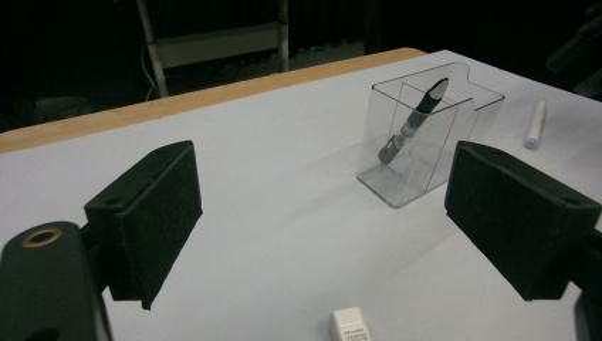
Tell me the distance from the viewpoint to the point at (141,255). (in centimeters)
~6.8 centimeters

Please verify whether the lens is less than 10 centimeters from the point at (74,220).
no

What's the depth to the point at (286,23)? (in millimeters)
~1832 millimeters

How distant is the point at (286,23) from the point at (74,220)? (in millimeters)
~1814 millimeters

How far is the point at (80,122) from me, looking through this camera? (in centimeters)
~44.0 centimeters

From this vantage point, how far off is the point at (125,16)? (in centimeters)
~151.0 centimeters

